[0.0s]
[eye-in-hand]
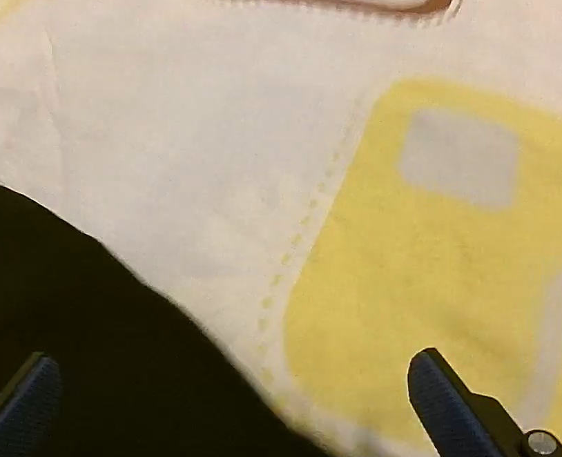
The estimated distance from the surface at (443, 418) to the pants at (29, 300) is nineteen centimetres.
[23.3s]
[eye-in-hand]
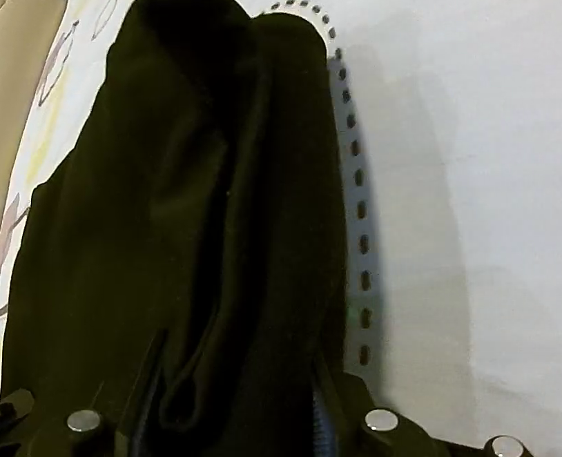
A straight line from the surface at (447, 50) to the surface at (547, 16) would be four centimetres long.
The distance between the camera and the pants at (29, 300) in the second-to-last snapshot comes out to eighteen centimetres.
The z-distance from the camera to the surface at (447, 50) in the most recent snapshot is thirteen centimetres.
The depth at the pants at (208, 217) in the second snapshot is eleven centimetres.
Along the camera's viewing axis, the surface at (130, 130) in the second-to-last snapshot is twenty-five centimetres out.
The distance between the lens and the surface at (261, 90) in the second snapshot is twelve centimetres.
